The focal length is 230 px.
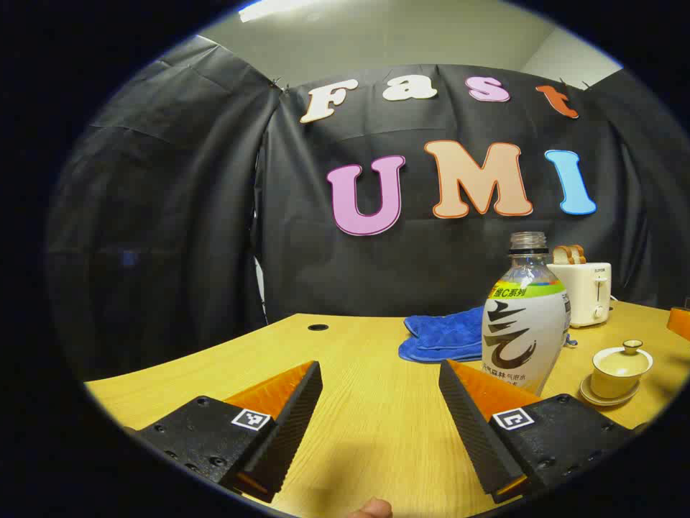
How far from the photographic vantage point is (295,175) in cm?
83.6

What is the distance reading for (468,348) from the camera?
31.6cm

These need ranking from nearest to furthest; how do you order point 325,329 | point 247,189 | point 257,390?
point 257,390, point 325,329, point 247,189

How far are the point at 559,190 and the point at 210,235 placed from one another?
122.6cm

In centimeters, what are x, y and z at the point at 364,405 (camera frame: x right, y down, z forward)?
(1.5, 19.5, 22.0)

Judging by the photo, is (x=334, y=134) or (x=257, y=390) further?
(x=334, y=134)

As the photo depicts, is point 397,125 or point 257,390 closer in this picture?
point 257,390

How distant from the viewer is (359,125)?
79.9 centimetres

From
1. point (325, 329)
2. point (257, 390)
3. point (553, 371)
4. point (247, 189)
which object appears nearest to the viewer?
point (257, 390)

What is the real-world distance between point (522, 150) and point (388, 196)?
56.3 cm

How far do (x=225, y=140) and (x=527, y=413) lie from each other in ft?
3.478

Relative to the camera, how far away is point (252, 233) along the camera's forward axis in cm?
80.6

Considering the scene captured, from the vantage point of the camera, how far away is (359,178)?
30.97 inches

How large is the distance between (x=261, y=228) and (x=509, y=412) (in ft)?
2.811

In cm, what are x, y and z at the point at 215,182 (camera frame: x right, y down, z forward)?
(-48.1, -30.9, 69.9)

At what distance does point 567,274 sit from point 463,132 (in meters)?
0.672

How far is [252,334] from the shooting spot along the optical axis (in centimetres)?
52.1

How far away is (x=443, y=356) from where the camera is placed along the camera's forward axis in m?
0.313

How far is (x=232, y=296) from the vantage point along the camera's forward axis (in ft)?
2.360

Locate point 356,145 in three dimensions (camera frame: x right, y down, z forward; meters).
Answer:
(0.029, -0.496, 0.792)

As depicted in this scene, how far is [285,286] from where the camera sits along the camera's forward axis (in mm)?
811

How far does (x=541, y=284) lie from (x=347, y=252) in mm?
689

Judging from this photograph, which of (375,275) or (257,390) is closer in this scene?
(257,390)
